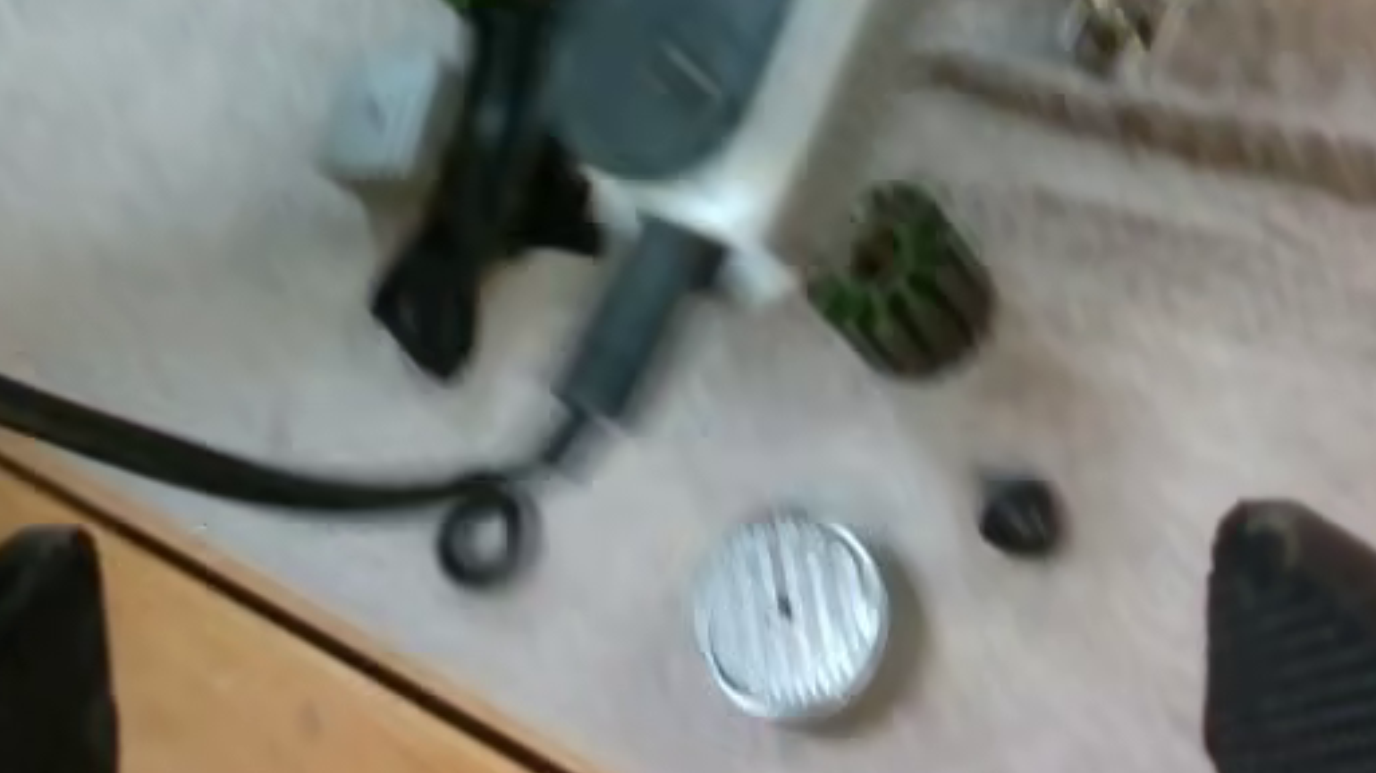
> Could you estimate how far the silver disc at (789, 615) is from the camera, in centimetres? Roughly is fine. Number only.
39
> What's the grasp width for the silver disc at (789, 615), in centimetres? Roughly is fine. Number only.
5
